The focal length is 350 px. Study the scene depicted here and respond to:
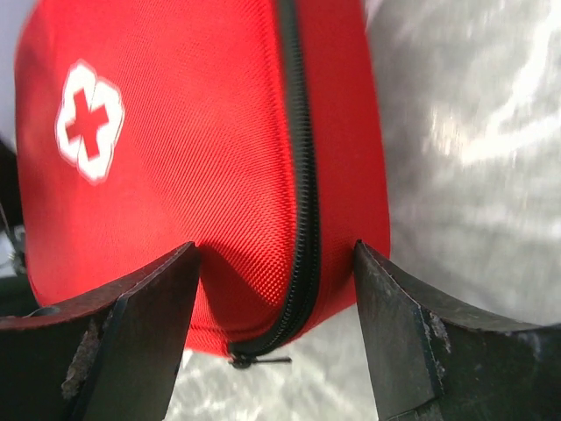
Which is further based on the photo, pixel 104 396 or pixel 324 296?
pixel 324 296

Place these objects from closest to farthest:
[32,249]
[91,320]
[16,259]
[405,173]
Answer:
[91,320], [405,173], [32,249], [16,259]

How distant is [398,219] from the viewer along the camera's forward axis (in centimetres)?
19.2

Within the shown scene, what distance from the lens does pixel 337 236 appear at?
131 mm

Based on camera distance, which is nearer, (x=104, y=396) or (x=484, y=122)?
(x=104, y=396)

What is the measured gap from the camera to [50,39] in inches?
8.61

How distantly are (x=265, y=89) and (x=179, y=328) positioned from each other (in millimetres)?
92

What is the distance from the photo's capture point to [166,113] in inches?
6.22

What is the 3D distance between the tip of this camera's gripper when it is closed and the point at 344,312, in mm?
86

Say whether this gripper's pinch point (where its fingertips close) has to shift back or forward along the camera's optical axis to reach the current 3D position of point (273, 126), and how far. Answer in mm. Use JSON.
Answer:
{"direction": "back", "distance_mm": 22}

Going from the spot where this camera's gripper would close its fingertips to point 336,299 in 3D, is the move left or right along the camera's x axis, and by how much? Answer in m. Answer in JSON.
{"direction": "right", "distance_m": 0.025}

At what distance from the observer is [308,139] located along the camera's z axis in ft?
0.405

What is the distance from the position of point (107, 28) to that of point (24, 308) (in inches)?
16.04

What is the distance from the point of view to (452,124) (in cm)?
17.5

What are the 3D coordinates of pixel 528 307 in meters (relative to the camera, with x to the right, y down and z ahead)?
(0.111, 0.045, 0.157)

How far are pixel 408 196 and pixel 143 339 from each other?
149mm

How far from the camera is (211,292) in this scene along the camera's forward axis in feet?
0.480

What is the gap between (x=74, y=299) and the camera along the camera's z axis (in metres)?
0.087

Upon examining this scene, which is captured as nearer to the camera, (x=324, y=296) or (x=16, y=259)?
(x=324, y=296)

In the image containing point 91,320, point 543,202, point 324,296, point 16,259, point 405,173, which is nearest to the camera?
point 91,320

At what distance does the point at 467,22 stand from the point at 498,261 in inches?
4.71

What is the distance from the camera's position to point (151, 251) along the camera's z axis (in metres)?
0.168

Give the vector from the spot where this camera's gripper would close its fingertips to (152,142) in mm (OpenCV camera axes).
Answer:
(-59, -50, 14)

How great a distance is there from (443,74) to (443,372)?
0.531ft

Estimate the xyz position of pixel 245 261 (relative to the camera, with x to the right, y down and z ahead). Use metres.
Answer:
(-0.016, 0.021, 0.135)

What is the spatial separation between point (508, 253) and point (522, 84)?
0.079m

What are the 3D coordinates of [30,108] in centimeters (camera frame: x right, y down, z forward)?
(-18.2, -7.1, 24.2)
